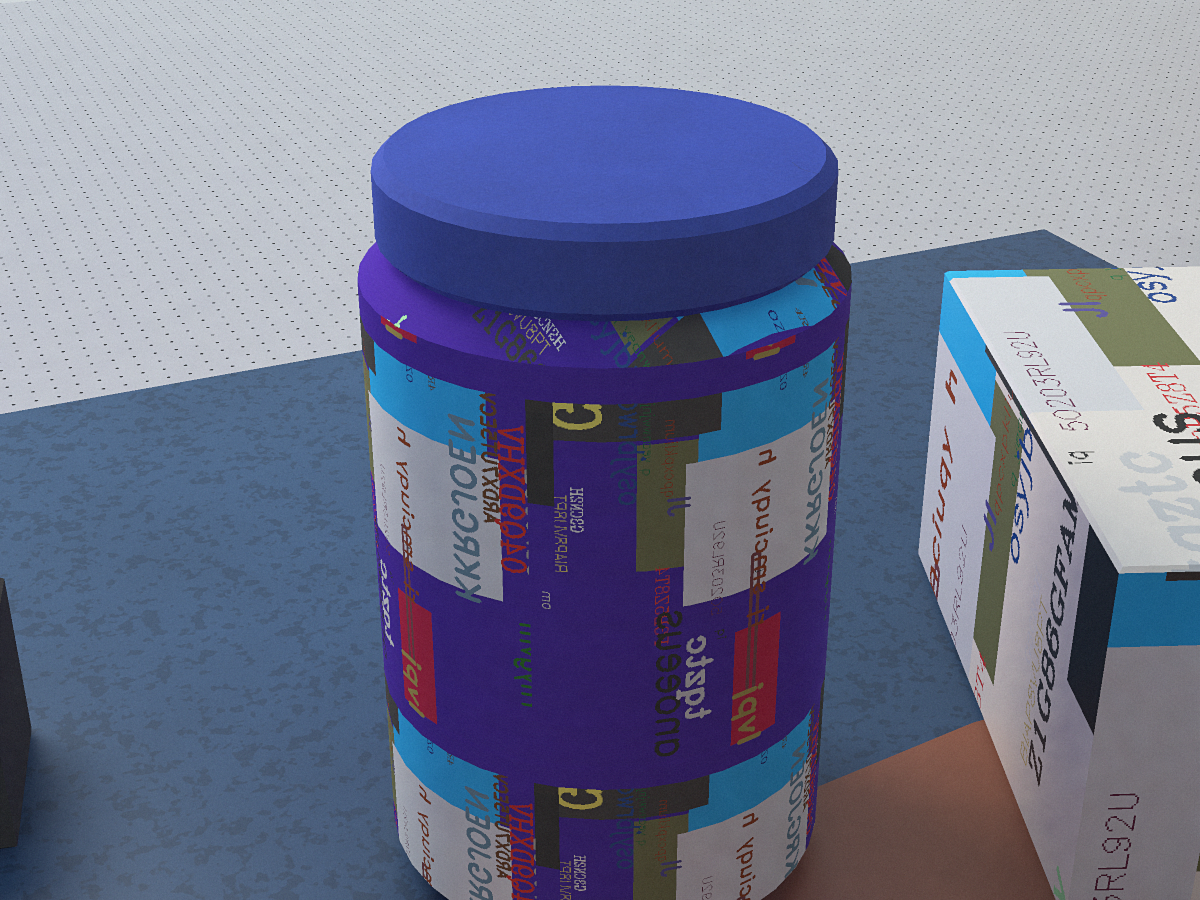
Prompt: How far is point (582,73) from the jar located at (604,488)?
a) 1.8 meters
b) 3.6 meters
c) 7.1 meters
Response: b

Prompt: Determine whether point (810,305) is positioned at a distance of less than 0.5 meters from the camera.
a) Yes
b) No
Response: a

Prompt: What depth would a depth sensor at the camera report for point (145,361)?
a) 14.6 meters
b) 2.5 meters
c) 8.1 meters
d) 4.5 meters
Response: b

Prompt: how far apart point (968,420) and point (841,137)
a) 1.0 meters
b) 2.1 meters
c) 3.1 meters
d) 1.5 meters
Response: c

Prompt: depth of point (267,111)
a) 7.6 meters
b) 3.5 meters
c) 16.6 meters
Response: b

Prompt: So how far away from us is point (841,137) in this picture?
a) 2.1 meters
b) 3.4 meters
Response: b

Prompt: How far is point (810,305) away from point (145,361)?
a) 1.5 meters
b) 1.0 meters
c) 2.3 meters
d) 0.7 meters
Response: c

